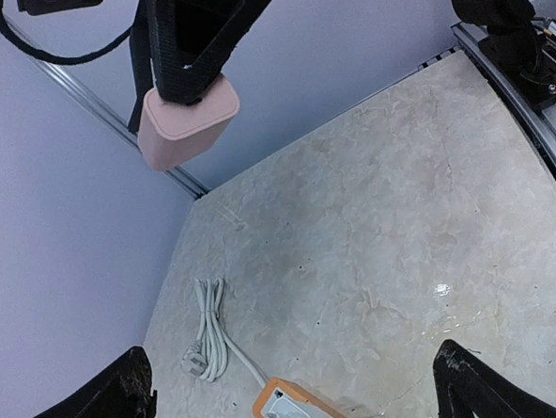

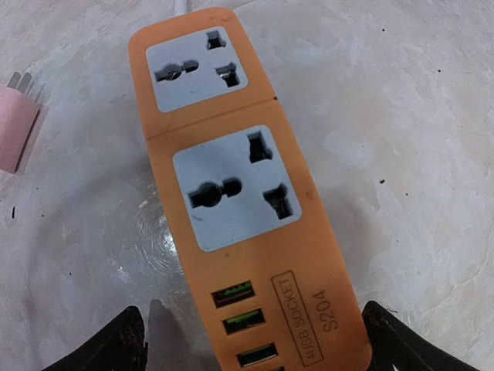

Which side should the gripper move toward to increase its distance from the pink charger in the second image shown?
Right
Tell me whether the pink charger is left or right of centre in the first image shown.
Left
